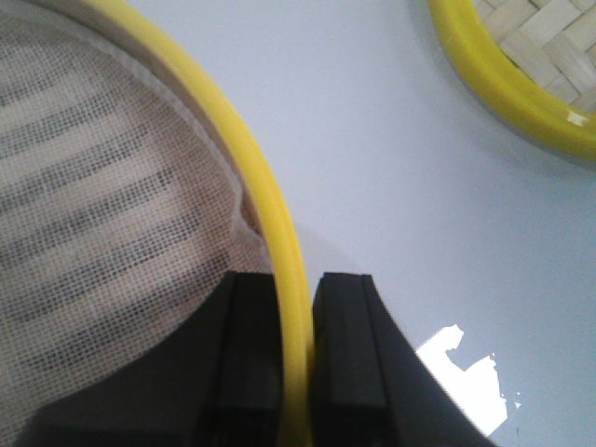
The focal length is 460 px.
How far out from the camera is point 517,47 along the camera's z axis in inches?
9.30

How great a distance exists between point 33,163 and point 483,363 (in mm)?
207

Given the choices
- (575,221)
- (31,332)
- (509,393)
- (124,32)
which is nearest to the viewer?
(124,32)

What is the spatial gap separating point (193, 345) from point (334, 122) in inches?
6.91

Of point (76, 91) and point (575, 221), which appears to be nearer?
point (76, 91)

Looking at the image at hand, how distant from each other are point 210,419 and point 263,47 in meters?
0.211

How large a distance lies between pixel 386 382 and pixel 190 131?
0.368ft

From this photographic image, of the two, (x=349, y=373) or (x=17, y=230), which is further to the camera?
(x=17, y=230)

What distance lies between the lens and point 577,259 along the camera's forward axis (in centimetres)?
23.4

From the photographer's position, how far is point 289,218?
0.330 feet

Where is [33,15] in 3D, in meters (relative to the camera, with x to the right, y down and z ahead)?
(-0.092, -0.065, 0.159)

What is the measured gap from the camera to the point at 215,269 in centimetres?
15.0

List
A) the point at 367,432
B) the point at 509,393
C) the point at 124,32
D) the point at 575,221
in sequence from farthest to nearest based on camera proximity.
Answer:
the point at 575,221 > the point at 509,393 > the point at 124,32 > the point at 367,432

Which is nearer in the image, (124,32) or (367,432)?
(367,432)

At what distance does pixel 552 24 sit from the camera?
0.236 meters

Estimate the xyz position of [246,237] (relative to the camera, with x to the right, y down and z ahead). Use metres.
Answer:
(-0.017, 0.012, 0.150)

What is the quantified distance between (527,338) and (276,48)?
19.3 cm

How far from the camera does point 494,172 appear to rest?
0.241 metres

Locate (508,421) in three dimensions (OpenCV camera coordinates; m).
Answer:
(0.095, 0.099, 0.208)

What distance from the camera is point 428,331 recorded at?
21.5 centimetres

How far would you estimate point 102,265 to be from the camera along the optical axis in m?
0.152

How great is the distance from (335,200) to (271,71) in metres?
0.078

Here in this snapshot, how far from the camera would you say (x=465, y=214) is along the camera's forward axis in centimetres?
23.3
